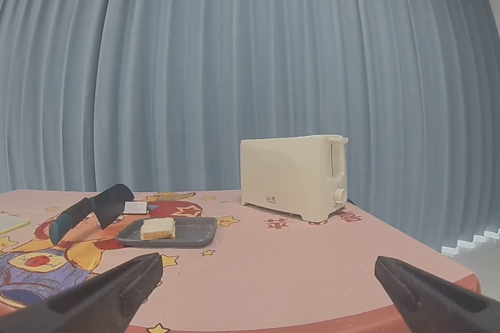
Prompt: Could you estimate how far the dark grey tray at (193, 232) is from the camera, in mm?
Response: 356

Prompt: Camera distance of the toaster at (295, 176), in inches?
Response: 16.6

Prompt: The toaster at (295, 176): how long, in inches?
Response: 9.3

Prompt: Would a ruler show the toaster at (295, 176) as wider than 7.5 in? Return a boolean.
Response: False

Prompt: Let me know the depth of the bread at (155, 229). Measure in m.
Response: 0.310

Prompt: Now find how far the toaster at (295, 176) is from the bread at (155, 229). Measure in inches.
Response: 10.1

